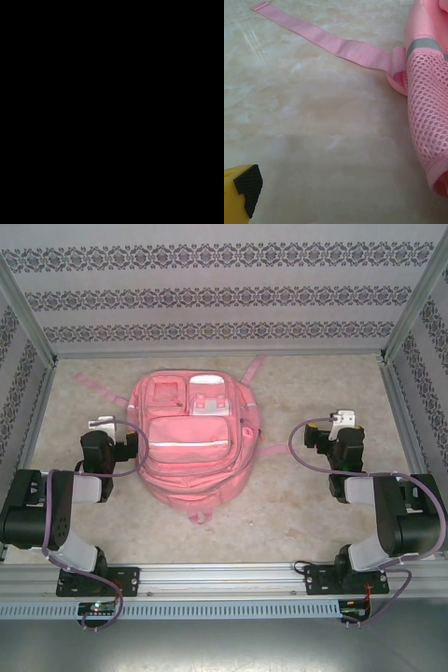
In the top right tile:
Which way should I jog the tool to line it up with the loose strap seen at x=325, y=38, left or right?

Left.

Quick one: in the hand's frame, is the loose strap seen at x=325, y=38 up or down from the tool line, and how far? [cm] Roughly is fine.

3 cm up.

How far forward is the loose strap seen at x=325, y=38, measured from the fingertips along where the gripper points? [cm] Roughly is fine.

20 cm.

